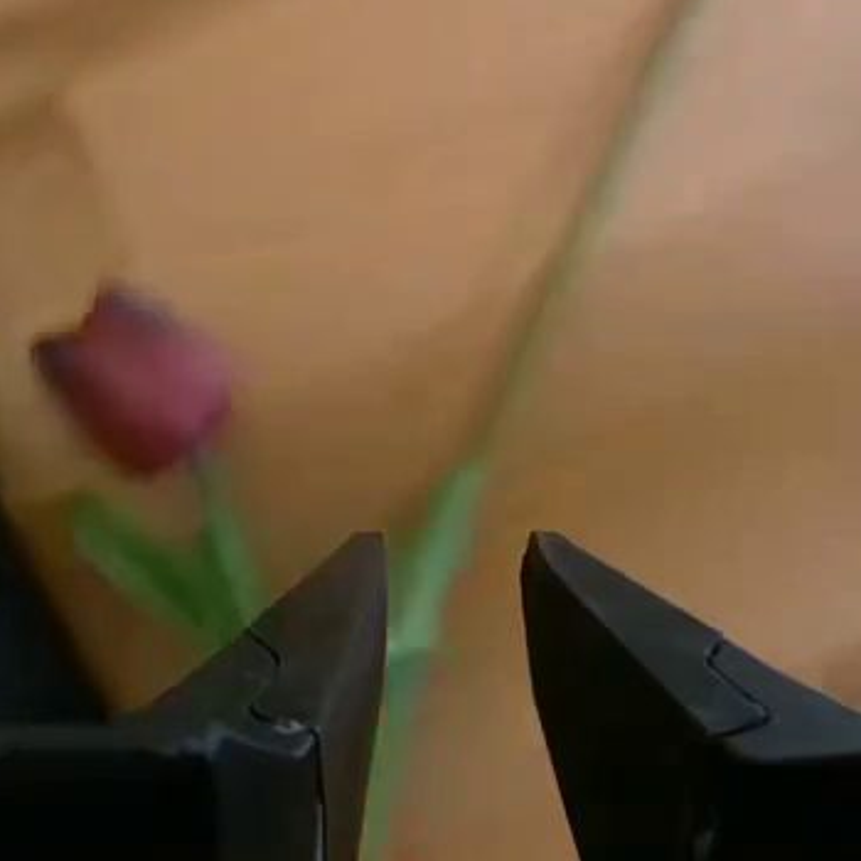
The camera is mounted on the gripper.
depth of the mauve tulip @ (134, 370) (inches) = 7.8
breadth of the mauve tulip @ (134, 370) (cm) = 4.4
